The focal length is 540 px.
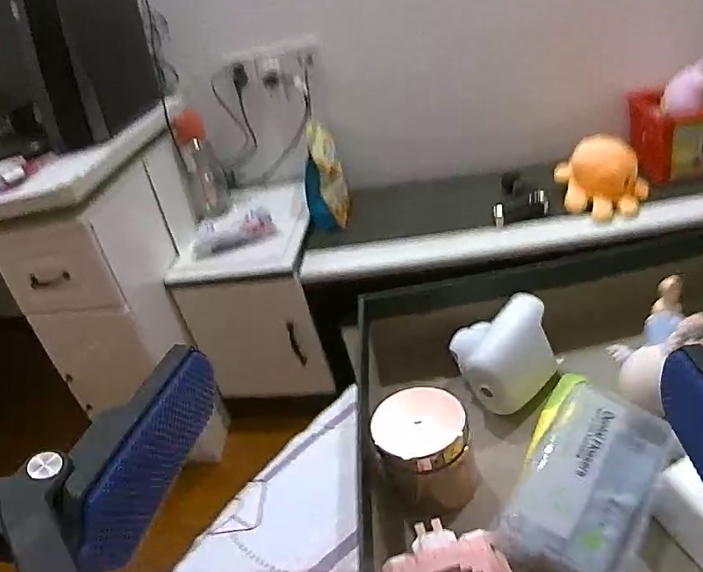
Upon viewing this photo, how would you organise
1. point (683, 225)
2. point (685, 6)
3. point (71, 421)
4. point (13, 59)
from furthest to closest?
point (71, 421)
point (13, 59)
point (685, 6)
point (683, 225)

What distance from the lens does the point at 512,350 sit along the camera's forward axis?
0.907 ft

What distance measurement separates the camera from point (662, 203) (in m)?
0.976

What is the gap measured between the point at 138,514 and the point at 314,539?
0.199 metres

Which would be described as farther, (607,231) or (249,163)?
(249,163)

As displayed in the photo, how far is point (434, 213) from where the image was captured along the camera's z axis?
3.816 ft

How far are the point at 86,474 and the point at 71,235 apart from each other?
93.4 cm

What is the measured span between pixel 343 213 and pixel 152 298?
1.522 feet

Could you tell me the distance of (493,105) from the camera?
3.924ft

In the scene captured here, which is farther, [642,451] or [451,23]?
[451,23]

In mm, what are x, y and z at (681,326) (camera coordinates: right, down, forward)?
(182, 29, 263)

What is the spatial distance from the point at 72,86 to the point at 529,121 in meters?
1.041

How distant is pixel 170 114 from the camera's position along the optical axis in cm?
118.1

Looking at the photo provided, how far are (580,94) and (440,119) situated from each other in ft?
1.154

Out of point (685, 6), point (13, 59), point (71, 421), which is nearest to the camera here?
point (685, 6)

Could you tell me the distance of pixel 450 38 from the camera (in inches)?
43.95

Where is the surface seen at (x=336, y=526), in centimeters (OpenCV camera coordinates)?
(-1.1, 12.7, 26.5)

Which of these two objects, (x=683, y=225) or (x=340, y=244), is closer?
(x=683, y=225)

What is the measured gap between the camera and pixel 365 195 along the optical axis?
1306 millimetres

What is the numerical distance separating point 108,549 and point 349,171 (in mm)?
1300

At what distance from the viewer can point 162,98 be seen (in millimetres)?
1193

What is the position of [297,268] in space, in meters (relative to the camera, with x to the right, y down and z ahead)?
(-0.109, -0.033, 1.077)

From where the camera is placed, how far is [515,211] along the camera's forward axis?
103.8 centimetres
